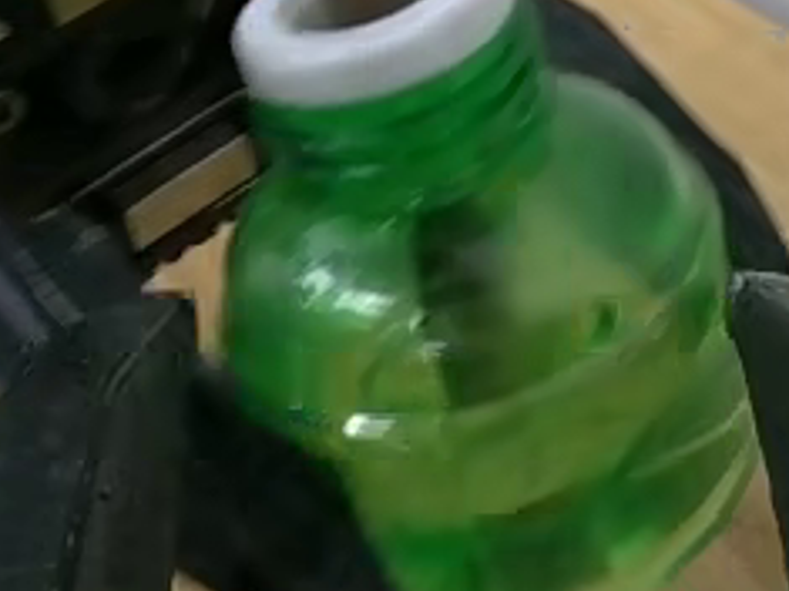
Input: In the camera view, which way is the green bottle from the small white cap at x=300, y=58: left or right?
A: left B: right
Output: B
Input: Which way in the image, up or down, should the robot move the small white cap at x=300, y=58 to put it at the green bottle?
A: down B: up
Output: A
Input: Does the green bottle span less than 0.09 m in width?
A: Yes B: No
Output: A
